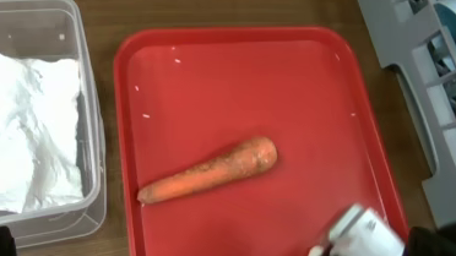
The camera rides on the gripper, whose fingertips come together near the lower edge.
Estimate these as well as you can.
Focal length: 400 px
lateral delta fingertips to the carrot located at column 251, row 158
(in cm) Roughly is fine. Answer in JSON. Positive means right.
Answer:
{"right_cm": 4}
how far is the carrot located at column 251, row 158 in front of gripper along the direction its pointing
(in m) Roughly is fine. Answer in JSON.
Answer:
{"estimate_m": 0.26}
